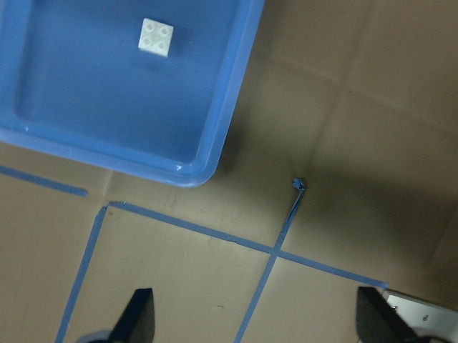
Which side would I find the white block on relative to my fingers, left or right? left
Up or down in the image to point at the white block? up
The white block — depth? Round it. 37 cm
